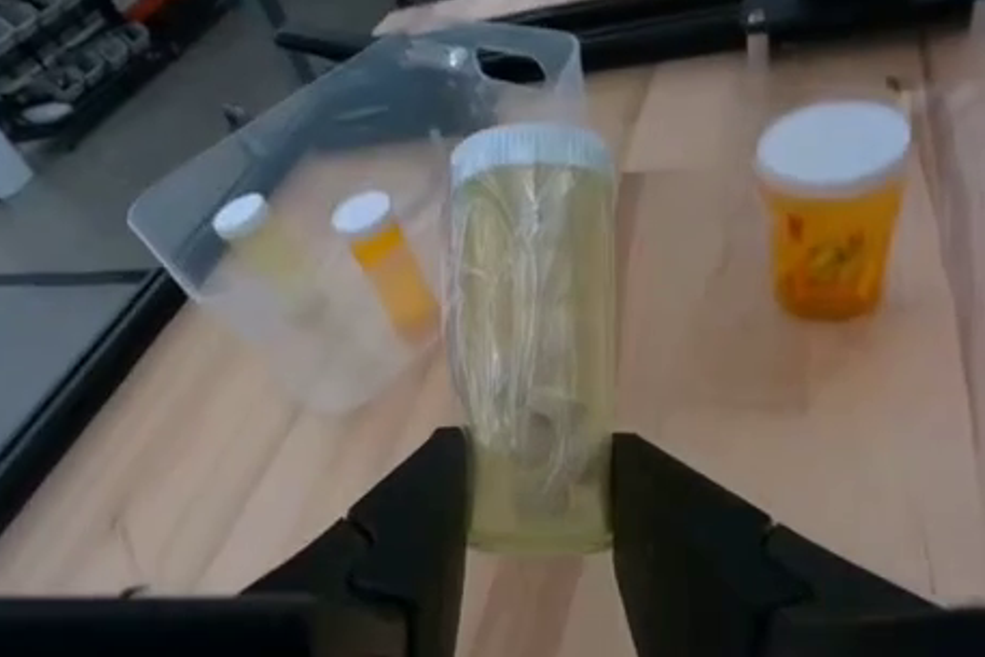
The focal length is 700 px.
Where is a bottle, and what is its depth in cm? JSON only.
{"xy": [363, 218], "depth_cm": 28.7}
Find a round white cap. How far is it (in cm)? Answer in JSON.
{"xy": [833, 149], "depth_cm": 22.3}
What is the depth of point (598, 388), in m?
0.10
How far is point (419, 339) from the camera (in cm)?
32.3
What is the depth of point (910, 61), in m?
0.35
